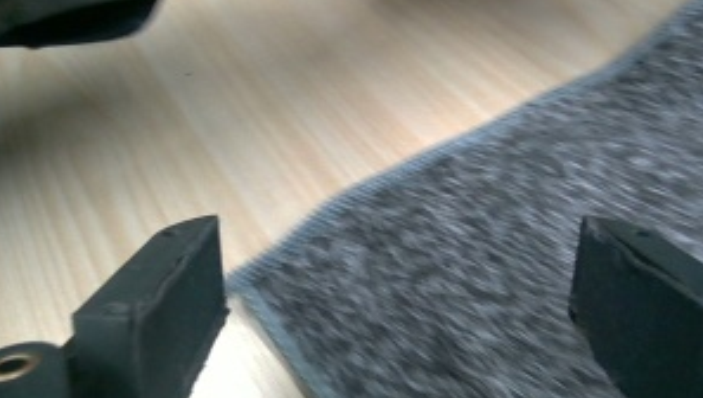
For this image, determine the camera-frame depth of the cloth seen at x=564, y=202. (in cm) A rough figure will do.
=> 16 cm.
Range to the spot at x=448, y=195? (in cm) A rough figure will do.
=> 16 cm.
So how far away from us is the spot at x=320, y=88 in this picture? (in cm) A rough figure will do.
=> 19 cm.
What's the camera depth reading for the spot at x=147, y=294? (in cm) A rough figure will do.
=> 7 cm.
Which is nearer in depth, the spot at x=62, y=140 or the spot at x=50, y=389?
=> The spot at x=50, y=389.
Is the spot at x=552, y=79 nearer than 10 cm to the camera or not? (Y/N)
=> N.
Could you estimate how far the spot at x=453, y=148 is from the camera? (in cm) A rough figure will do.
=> 17 cm.
